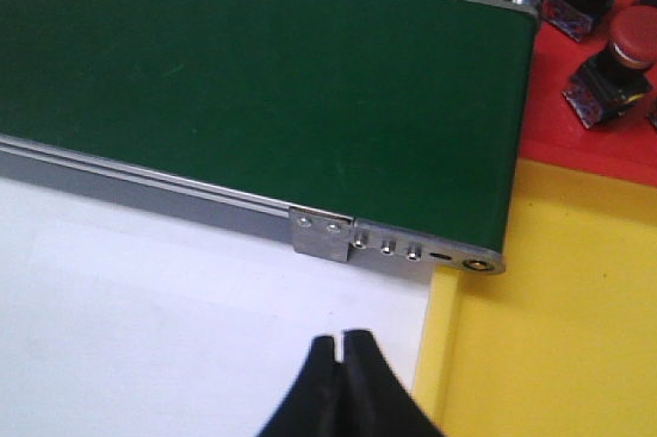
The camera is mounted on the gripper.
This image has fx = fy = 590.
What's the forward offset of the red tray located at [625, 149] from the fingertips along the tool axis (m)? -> 0.282
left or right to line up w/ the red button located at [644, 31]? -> right
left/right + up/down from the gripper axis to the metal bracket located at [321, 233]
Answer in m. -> left 0.013; down 0.046
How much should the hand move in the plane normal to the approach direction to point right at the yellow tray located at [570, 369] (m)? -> right 0.128; down 0.126
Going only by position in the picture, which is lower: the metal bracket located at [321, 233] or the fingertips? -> The fingertips
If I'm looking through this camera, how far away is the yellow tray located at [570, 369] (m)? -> 0.335
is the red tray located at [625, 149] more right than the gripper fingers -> Yes
